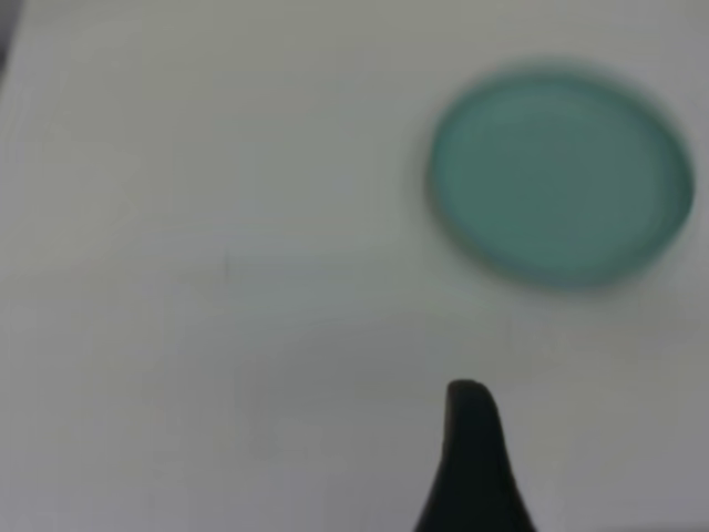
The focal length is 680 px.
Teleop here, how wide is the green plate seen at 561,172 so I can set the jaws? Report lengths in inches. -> 7.8 inches.
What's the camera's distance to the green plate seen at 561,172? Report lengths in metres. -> 0.534 metres.
